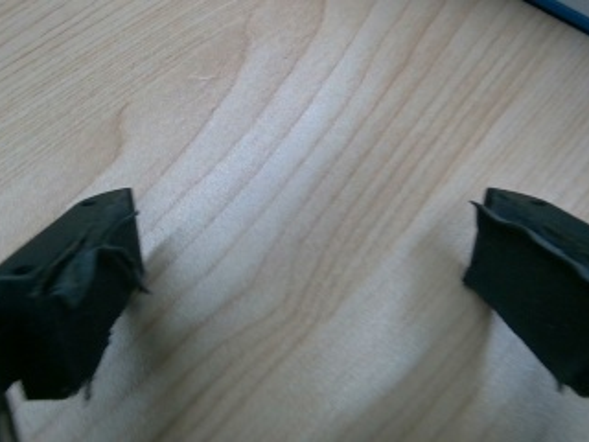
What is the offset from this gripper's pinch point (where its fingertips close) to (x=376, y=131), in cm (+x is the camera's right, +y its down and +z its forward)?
(1.9, -2.8, 0.6)

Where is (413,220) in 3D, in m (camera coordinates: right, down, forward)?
(0.031, 0.000, 0.107)

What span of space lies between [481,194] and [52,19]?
0.15m

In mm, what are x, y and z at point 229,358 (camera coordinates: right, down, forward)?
(-15, 31, 90)

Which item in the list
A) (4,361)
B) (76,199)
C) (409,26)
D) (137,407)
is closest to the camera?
(4,361)

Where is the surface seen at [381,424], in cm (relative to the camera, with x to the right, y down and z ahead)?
(1.9, 4.4, 8.7)

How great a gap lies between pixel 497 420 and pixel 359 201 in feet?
0.19

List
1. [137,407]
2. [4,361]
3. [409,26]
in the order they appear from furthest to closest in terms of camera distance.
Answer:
[409,26] → [137,407] → [4,361]

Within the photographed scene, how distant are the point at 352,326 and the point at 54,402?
2.66 inches

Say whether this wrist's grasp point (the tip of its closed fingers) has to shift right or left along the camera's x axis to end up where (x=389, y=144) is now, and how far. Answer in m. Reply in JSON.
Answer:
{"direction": "right", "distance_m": 0.022}

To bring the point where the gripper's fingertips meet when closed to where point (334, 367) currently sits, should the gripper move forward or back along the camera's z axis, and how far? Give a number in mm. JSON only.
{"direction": "back", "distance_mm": 21}

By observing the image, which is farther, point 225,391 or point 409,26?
point 409,26

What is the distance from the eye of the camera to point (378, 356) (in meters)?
0.09

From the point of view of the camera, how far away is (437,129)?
0.12 metres

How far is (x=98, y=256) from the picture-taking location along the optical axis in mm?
70

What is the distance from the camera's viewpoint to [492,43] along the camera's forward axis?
134 millimetres

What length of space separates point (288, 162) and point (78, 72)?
74 millimetres

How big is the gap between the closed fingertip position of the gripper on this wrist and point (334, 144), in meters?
0.03

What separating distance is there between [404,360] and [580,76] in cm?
10.8

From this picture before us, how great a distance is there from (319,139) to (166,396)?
0.08 metres

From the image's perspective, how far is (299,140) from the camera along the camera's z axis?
116 mm

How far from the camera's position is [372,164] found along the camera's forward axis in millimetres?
113

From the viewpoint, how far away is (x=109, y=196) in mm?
88

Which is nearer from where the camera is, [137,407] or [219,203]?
[137,407]

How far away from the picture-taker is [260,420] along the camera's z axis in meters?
0.09

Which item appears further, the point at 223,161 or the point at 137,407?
the point at 223,161

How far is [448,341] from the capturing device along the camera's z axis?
0.10m
